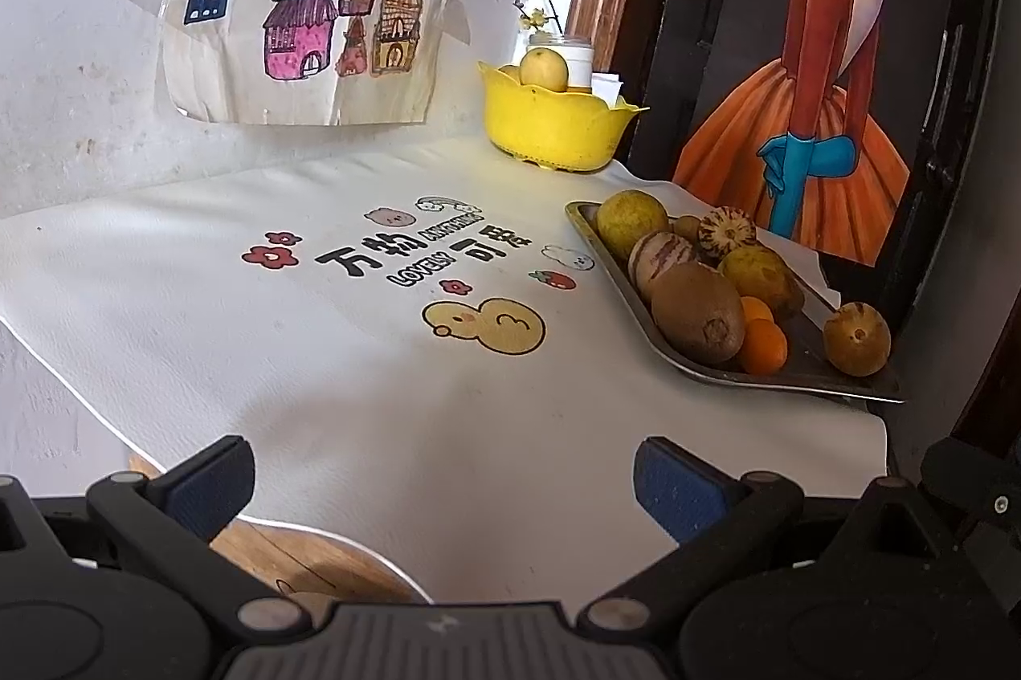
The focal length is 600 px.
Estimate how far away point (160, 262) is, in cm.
28.6
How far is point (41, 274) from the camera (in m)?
0.245
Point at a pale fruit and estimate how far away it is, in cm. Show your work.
Pixel: (543, 68)
Edges: (520, 62), (568, 74)
Apparent size = sqrt((568 - 520)^2 + (74 - 62)^2) = 49 px
Actual size ≈ 5.3 cm
Distance = focal length * actual size / apparent size = 600 * 5.3 / 49 = 64.9 cm
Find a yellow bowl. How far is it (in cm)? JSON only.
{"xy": [552, 130], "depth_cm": 64.8}
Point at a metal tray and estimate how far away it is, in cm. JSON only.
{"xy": [882, 384], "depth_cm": 31.0}
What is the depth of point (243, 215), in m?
0.368
